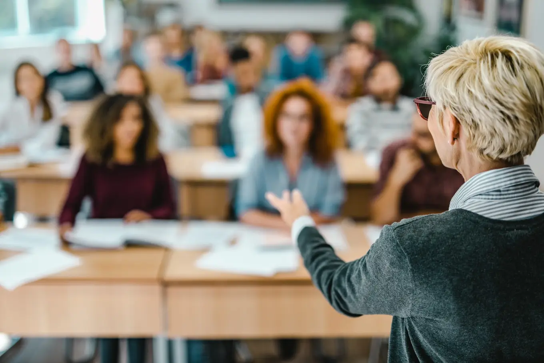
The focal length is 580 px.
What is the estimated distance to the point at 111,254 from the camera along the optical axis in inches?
86.1

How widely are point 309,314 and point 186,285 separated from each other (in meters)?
0.44

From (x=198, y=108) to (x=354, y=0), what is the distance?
3.79 meters

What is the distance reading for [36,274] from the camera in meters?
1.99

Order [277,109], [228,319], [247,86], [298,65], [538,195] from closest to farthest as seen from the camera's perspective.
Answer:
[538,195] < [228,319] < [277,109] < [247,86] < [298,65]

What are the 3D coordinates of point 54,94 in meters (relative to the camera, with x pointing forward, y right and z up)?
(4.72, -1.77, 0.71)

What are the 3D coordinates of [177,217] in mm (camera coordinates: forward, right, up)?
(3076, -503, -193)

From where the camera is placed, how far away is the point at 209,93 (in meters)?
6.45

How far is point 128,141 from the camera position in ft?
8.75

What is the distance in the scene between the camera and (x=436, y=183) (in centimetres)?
273

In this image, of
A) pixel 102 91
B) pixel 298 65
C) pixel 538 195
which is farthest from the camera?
pixel 298 65

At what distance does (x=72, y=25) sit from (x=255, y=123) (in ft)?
18.6

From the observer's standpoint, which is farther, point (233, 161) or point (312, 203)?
point (233, 161)

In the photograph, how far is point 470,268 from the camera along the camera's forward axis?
895mm

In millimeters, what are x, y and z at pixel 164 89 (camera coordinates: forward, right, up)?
(5531, -1026, 872)

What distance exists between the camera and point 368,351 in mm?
2895

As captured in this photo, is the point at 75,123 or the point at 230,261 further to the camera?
the point at 75,123

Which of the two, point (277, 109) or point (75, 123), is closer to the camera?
point (277, 109)

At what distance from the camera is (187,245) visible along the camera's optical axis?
229 centimetres

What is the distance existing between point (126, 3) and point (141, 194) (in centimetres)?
667

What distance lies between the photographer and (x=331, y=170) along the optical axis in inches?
106

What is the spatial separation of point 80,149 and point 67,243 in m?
1.90

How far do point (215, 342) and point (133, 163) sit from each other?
0.92 m
